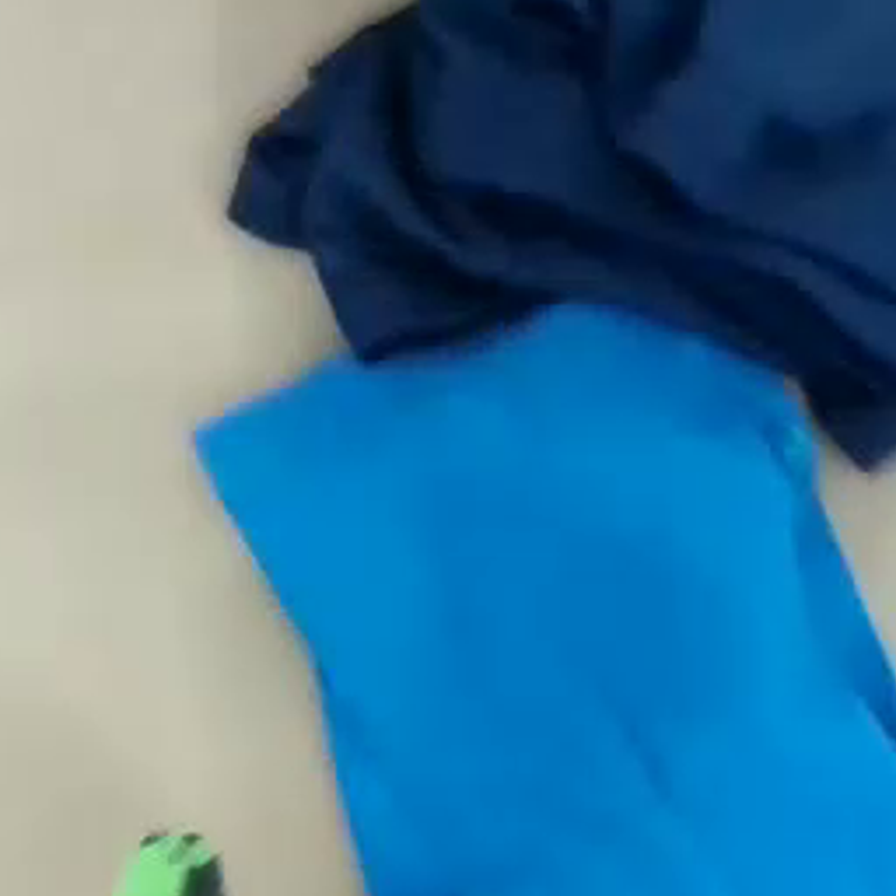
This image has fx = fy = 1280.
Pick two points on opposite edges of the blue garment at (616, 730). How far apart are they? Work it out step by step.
Real span ≈ 19.7 cm
Opposite edges: (336, 777), (895, 685)
Span in the image = sqrt((895 - 336)^2 + (777 - 685)^2) = 567 px
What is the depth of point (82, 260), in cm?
40.6
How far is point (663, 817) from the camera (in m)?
0.39
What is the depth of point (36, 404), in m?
0.40
